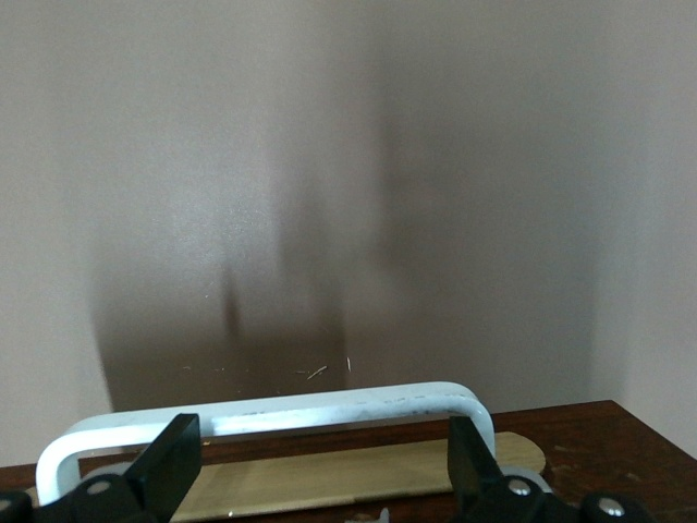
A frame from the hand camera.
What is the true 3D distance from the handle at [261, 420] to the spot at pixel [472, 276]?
0.20 m
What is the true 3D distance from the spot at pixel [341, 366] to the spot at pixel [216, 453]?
0.12 m
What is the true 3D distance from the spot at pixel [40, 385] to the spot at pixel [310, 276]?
0.21 m
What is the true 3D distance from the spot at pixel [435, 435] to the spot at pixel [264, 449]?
0.09 m
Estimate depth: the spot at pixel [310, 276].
0.30 m
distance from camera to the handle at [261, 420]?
0.15 m
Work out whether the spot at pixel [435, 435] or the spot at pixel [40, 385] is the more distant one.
the spot at pixel [40, 385]
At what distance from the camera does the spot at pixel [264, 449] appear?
0.22 m
